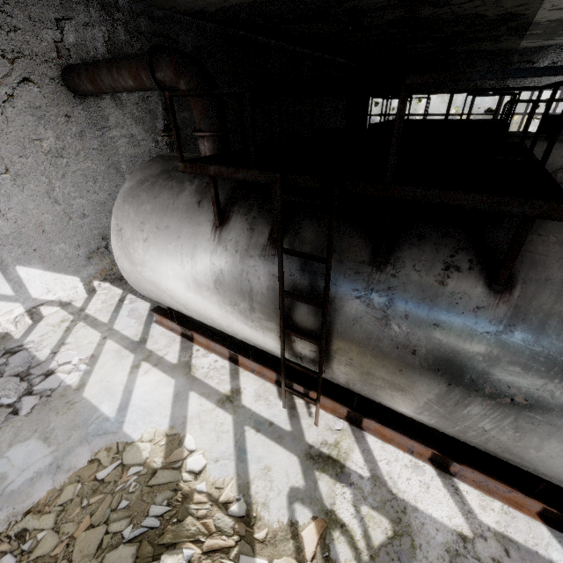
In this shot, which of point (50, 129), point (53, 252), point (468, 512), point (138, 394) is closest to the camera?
point (468, 512)

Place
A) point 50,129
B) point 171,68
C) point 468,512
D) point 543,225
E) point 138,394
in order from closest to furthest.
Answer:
point 543,225 < point 468,512 < point 171,68 < point 138,394 < point 50,129

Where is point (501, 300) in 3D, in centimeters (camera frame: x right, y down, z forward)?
(207, 18, 264)

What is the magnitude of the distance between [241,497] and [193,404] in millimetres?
1798

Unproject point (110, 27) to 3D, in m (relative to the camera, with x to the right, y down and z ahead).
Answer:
(-4.24, -6.28, 6.97)

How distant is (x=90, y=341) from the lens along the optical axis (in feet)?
21.5

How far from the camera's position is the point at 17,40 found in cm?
570

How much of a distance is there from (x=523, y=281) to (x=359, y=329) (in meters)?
1.61

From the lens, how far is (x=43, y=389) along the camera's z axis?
545 centimetres

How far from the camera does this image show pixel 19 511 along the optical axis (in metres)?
3.80

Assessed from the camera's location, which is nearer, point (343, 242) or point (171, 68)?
point (343, 242)

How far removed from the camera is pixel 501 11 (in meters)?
8.80

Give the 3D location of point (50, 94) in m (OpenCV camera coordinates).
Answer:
(-5.21, -4.22, 6.35)

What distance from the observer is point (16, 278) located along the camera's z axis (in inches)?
264

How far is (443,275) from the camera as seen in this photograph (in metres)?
2.88

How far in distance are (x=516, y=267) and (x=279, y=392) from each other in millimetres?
4118

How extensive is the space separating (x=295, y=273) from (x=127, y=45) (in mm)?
8299

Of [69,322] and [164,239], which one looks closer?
[164,239]

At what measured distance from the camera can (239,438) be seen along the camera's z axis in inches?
180

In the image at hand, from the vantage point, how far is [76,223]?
7.46 meters

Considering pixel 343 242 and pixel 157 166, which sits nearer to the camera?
pixel 343 242

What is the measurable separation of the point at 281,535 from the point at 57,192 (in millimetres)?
8427

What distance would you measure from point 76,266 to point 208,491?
6861mm
